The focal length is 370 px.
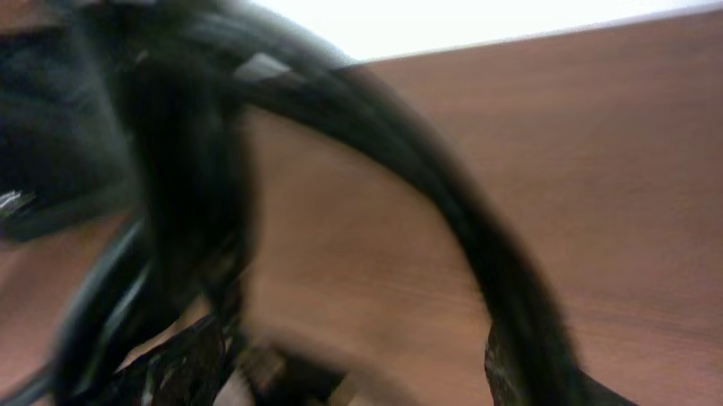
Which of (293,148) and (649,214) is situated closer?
(649,214)

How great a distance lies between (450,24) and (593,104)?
0.799 ft

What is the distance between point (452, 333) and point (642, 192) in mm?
242

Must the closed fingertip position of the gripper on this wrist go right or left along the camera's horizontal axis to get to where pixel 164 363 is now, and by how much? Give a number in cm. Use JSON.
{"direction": "left", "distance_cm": 3.6}

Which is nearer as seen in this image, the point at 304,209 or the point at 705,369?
the point at 705,369

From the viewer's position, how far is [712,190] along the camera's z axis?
0.35 meters

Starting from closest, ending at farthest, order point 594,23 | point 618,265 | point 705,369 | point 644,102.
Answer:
1. point 705,369
2. point 618,265
3. point 644,102
4. point 594,23

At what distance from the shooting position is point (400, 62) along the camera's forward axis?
641mm

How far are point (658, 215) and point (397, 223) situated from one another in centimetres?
26.8

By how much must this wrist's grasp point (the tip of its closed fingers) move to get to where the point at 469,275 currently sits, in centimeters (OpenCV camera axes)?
(12.0, 4.4, 29.9)

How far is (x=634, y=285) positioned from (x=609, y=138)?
177 mm

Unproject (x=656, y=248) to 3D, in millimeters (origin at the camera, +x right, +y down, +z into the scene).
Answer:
(279, 44, 339)

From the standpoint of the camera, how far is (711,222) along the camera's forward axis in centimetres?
33.4

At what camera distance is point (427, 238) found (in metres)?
0.44

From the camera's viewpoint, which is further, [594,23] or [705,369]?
[594,23]

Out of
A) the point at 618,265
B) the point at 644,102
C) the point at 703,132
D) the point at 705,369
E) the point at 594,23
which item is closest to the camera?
the point at 705,369

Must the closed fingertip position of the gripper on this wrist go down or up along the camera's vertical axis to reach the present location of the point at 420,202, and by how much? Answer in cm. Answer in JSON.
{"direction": "up", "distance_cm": 3.4}

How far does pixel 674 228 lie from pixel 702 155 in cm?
9.3

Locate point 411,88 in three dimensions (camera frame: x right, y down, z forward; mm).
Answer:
(87, -184, 594)

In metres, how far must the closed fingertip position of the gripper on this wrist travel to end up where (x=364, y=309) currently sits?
0.34

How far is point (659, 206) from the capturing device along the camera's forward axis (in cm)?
35.8

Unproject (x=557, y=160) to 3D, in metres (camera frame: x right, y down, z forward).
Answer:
(0.233, -0.048, 0.427)

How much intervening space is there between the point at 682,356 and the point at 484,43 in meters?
0.48

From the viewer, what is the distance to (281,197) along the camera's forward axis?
1.882 ft

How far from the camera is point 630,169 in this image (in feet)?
1.27

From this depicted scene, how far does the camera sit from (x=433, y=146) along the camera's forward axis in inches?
20.14

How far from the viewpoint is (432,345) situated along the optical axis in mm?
370
